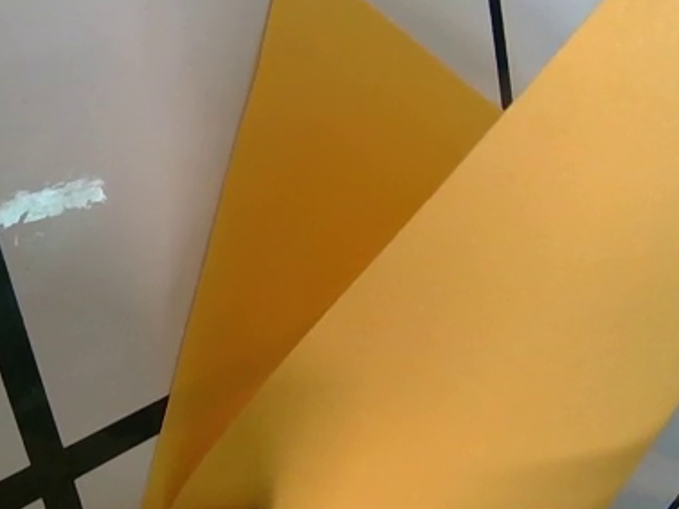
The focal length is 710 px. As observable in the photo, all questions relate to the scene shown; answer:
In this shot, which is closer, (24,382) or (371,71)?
(24,382)

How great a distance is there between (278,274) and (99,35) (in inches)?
1.49

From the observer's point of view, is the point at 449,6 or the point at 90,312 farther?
the point at 449,6

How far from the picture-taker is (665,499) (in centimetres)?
20.4

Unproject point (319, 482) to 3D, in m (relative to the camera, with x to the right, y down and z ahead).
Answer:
(-0.003, 0.032, 0.098)

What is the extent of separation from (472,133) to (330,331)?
4.8 centimetres

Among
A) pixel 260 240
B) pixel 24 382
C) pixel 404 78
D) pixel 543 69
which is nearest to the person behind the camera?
pixel 24 382

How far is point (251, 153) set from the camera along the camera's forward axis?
92mm

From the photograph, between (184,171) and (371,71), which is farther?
(371,71)

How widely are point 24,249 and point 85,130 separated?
0.01 meters

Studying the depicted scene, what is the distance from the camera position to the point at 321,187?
4.01 inches

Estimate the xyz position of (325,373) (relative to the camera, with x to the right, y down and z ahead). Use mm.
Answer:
(-2, 16, 98)

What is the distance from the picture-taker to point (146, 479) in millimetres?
82

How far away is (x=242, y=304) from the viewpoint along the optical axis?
0.09m

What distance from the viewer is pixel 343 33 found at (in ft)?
0.34

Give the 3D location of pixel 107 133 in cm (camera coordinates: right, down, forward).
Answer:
(-2.6, -1.3, 7.7)

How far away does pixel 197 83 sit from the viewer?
0.282 feet

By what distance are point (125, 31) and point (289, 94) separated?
0.083 ft

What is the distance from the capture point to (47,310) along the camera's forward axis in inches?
2.85

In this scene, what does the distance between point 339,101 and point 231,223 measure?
2.7cm

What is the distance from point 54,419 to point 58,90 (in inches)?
1.39

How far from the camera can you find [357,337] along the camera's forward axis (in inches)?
4.08

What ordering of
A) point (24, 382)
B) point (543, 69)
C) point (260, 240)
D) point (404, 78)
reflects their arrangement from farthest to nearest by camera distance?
point (543, 69) → point (404, 78) → point (260, 240) → point (24, 382)
